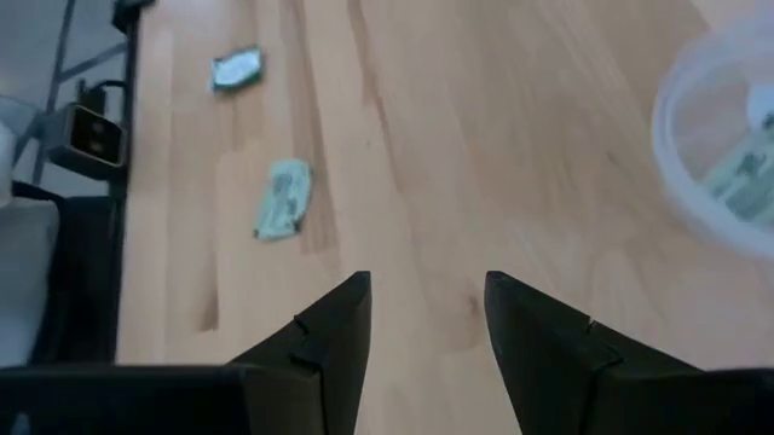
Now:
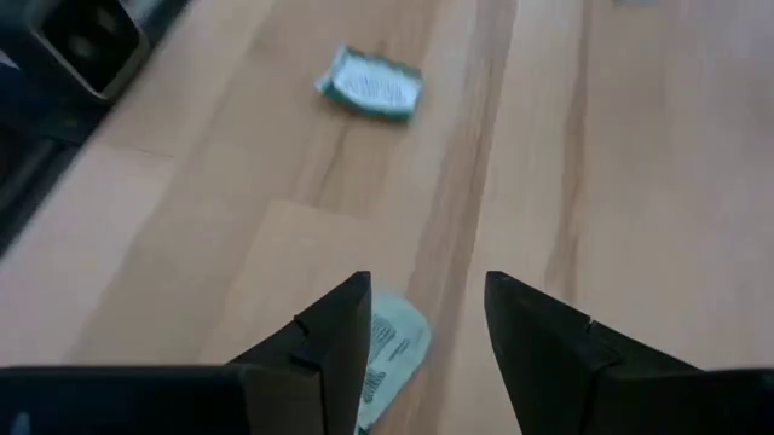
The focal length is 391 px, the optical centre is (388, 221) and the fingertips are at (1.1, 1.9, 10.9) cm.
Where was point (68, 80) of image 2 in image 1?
[99, 164]
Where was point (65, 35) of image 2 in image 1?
[87, 144]
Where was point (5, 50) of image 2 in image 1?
[58, 163]
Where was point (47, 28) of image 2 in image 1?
[75, 143]
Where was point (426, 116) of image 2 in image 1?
[270, 66]
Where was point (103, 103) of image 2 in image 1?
[121, 168]
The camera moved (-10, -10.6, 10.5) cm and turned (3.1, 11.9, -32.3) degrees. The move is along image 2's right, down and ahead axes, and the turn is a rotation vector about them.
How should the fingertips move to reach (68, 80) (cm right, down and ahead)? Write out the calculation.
Match in image 1: (99, 164)
Lens distortion: small
With the camera's turn undone = (99, 164) rotated by (-3.1, -11.9, 32.3) degrees = (50, -18)
Parallax in y = -18 - 80 = -98 px
Pixels from centre = -18 - 221 = -239 px
Depth = (focal length * move down - pixels from centre * move ahead) / parallax = (391 * (-10.6) - (-239) * 10.5) / (-98) = (-4144.6 - (-2509.5)) / (-98) = -1635.1 / (-98) = 16.7 cm
Right of the camera: about -13.9 cm
Down from the camera: about -6.1 cm
From the fingertips = (right, down, depth) - fingertips = (-13.9, -6.1, 16.7) - (1.1, 1.9, 10.9) = (-15.0, -8.0, 5.8) cm
Would the fingertips close on that exact spot? no
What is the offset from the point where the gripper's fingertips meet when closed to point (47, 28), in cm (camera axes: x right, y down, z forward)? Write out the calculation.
Match in image 1: (75, 143)
Lens distortion: small
With the camera's turn undone = (75, 143) rotated by (-3.1, -11.9, 32.3) degrees = (38, -55)
Parallax in y = -55 - 28 = -83 px
Pixels from centre = -55 - 221 = -276 px
Depth = (focal length * move down - pixels from centre * move ahead) / parallax = (391 * (-10.6) - (-276) * 10.5) / (-83) = (-4144.6 - (-2898)) / (-83) = -1246.6 / (-83) = 15.0 cm
Right of the camera = (x - centre x) * depth / focal length = (47 - 388) * 15.0 / 391 = -13.1 cm
Down from the camera = (y - centre y) * depth / focal length = (28 - 221) * 15.0 / 391 = -7.4 cm
From the fingertips = (right, down, depth) - fingertips = (-13.1, -7.4, 15.0) - (1.1, 1.9, 10.9) = (-14.2, -9.3, 4.1) cm
Would the fingertips close on that exact spot? no
